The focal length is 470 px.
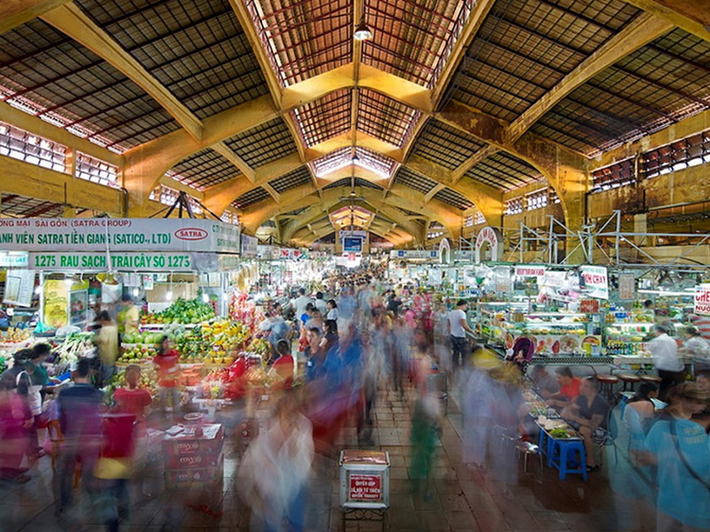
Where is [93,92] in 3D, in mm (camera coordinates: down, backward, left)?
(-3391, -9138, 5111)

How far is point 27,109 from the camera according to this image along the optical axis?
8827 mm

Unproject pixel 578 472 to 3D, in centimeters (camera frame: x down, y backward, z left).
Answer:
(210, -474, -227)

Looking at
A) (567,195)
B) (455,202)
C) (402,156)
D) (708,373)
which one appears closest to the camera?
(708,373)

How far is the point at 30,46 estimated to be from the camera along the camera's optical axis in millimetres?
7318

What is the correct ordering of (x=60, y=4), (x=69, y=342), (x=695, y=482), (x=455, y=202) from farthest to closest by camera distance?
(x=455, y=202)
(x=69, y=342)
(x=60, y=4)
(x=695, y=482)

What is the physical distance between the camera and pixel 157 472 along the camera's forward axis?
15.3 ft

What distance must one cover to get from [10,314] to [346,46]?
9.83 meters

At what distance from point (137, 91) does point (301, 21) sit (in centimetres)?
373

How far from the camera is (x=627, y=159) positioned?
37.1 ft

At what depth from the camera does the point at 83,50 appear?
309 inches

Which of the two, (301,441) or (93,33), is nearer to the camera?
(301,441)

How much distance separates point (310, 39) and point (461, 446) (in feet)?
31.1

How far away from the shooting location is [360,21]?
9250mm

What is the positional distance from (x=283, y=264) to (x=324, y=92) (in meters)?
6.44

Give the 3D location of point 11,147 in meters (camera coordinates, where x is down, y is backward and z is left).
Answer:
(-2.20, -8.69, 6.40)

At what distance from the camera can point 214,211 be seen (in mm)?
18490

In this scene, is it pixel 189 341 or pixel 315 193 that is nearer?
pixel 189 341

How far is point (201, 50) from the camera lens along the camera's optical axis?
29.7ft

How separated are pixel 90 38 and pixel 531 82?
28.8 feet

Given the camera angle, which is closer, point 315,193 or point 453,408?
point 453,408

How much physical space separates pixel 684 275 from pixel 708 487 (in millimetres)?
8794

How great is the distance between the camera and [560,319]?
9.14m
